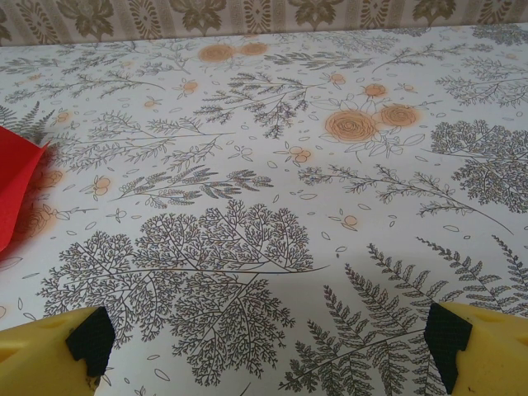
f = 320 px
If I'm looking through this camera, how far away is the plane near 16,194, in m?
0.217 m

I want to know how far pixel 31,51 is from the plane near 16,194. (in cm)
26.2 cm

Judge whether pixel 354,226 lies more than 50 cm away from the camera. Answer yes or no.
no

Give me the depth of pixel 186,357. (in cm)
15.5 cm

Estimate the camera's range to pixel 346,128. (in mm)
256 mm

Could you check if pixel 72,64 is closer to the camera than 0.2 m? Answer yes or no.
no

